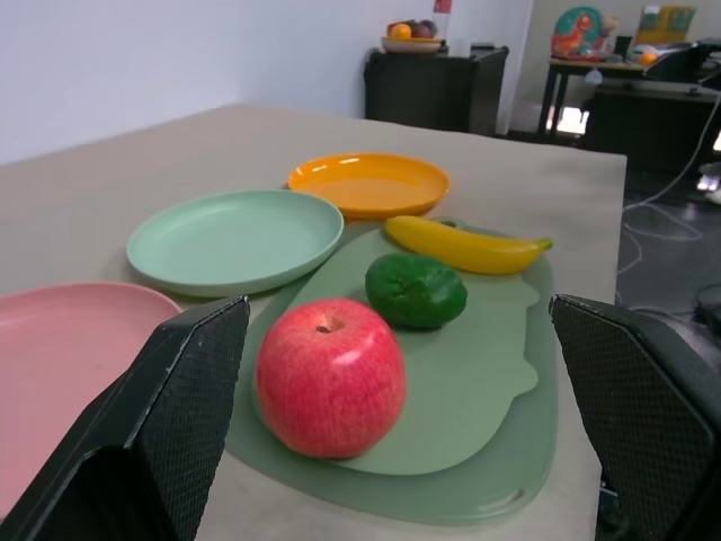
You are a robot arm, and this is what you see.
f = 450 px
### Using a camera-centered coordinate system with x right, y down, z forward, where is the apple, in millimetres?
(-14, 43, 201)

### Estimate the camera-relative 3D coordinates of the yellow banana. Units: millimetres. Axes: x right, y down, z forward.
(94, -18, 381)

